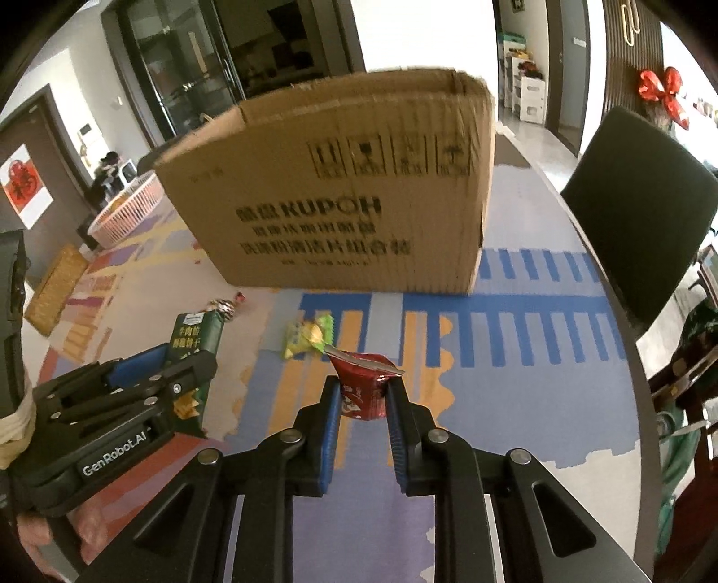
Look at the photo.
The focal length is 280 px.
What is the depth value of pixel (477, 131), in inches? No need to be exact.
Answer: Estimated at 4 inches.
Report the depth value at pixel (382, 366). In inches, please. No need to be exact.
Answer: Somewhere near 5 inches.
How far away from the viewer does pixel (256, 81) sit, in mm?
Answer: I'd estimate 2342 millimetres.
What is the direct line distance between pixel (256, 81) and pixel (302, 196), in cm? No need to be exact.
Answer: Estimated: 371 centimetres.
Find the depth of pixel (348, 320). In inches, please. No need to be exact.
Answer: It's 8 inches away.
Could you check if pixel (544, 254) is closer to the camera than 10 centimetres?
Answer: no
